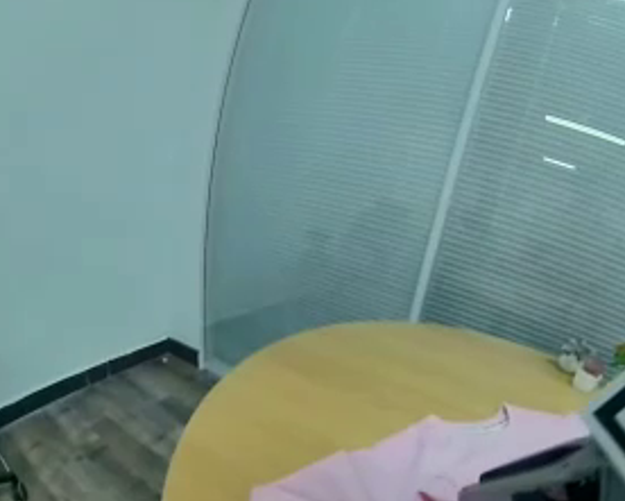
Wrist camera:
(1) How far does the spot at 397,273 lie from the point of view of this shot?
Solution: about 47.3 in
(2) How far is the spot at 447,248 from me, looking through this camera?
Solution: about 43.9 in
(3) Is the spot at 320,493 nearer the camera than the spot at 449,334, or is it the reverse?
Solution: the spot at 320,493
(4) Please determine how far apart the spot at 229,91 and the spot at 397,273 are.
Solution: about 44.0 in
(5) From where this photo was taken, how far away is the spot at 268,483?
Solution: about 10.6 in
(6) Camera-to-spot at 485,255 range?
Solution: about 40.8 in
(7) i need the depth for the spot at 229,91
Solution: about 64.7 in
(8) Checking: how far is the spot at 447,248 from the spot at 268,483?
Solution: about 39.5 in
